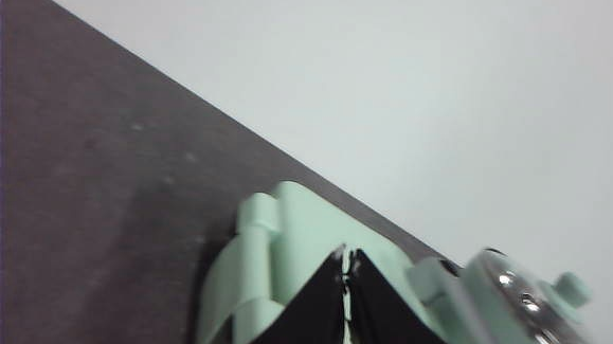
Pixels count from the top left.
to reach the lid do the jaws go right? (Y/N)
Y.
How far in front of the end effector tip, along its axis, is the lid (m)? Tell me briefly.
Something like 0.246 meters.
